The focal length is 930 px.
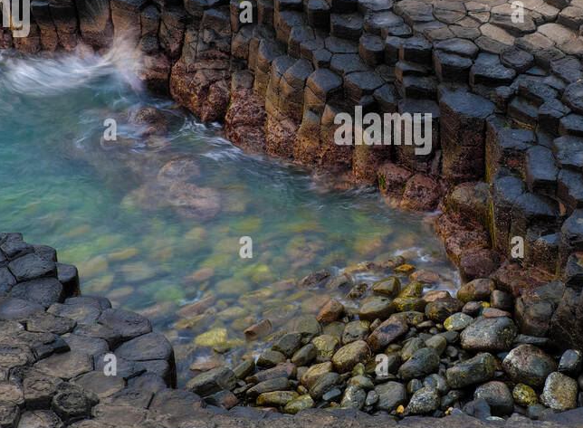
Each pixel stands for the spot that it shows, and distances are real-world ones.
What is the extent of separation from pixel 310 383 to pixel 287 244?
78.8 inches

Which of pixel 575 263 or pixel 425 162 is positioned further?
pixel 425 162

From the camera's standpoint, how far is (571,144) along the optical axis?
7607 mm

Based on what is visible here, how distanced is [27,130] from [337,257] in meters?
4.41

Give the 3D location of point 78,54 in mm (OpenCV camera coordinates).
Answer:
(-2620, -1976, 11723)

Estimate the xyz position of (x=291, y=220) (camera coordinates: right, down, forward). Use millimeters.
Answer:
(10, 59, 9023)

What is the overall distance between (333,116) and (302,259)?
5.43 ft

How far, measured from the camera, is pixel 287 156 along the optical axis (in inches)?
390

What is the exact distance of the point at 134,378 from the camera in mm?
6323

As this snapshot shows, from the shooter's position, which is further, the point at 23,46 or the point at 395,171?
the point at 23,46

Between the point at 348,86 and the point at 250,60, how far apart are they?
5.31 ft

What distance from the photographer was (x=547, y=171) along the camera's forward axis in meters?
7.55

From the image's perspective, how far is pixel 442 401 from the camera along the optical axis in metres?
6.56

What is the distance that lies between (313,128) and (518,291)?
3.03 meters

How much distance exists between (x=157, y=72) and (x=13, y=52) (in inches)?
90.1

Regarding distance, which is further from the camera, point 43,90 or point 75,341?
point 43,90

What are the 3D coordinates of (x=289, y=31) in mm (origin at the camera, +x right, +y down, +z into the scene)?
(-22, -1944, 9849)

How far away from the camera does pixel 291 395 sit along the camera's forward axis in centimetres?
680

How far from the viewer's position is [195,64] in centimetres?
1074

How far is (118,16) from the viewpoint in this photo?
1127 cm

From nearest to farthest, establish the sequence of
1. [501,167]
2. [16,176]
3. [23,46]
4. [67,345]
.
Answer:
[67,345] < [501,167] < [16,176] < [23,46]

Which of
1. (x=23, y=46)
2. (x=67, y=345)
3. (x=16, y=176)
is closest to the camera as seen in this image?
(x=67, y=345)

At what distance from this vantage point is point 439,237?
27.9 feet
